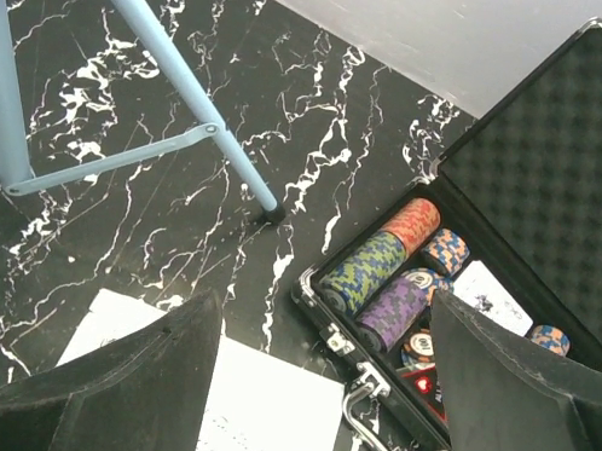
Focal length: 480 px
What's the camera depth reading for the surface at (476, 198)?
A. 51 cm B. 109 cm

A

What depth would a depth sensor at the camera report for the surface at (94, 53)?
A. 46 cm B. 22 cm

A

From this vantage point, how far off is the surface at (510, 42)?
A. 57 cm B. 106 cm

A

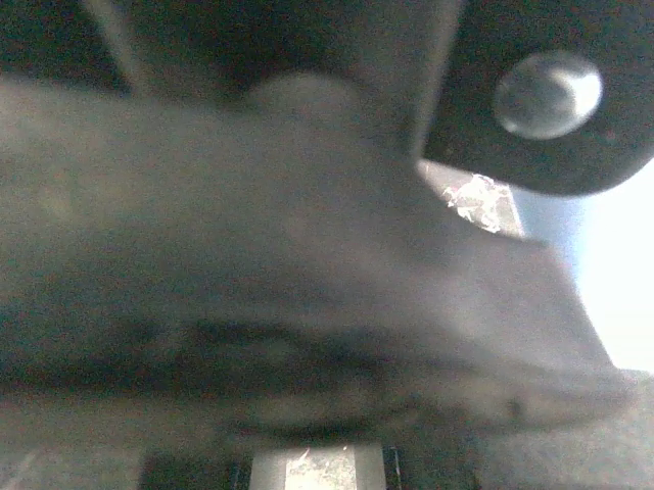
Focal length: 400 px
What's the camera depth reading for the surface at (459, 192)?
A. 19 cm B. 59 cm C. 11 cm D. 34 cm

D

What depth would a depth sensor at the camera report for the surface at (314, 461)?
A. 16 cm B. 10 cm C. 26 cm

C

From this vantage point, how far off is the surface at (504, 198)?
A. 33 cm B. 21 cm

A

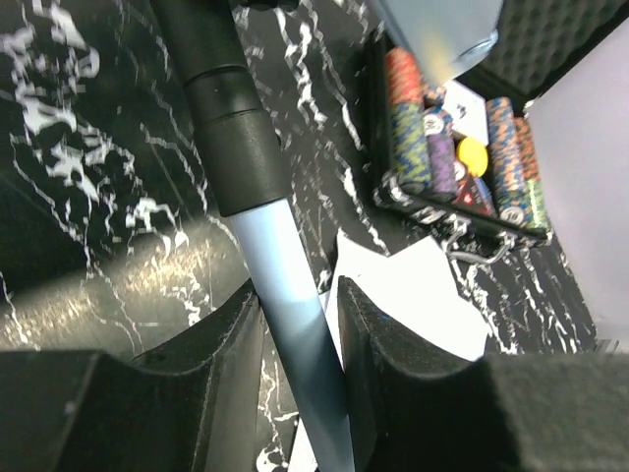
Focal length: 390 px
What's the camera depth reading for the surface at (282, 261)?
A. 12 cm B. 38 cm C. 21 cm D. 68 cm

A

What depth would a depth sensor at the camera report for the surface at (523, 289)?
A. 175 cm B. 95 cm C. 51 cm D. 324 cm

C

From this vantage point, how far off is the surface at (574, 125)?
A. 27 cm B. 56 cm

B

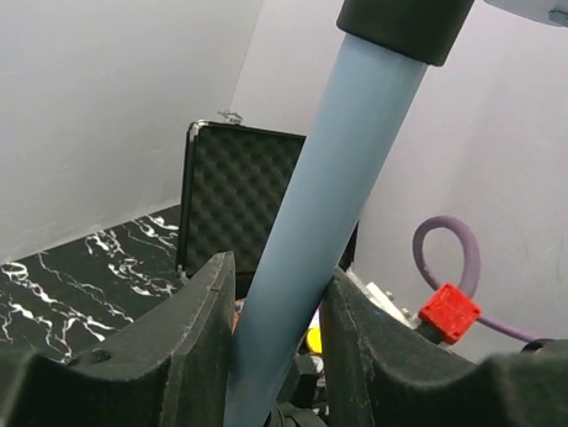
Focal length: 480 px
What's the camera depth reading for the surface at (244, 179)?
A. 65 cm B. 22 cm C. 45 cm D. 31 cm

A

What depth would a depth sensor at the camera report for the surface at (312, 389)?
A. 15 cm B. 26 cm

B

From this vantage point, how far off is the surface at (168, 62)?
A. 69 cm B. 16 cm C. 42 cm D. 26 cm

A

